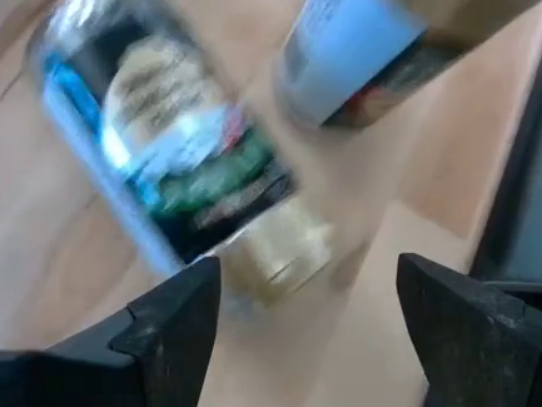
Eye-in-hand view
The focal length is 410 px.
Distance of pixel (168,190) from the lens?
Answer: Around 12.1 centimetres
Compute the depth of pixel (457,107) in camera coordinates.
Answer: Around 23.2 centimetres
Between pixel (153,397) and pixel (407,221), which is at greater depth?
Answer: Pixel (407,221)
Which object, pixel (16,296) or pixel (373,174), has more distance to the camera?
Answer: Pixel (373,174)
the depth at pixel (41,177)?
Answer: Around 16.0 centimetres
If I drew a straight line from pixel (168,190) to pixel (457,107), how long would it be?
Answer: Around 18.4 centimetres
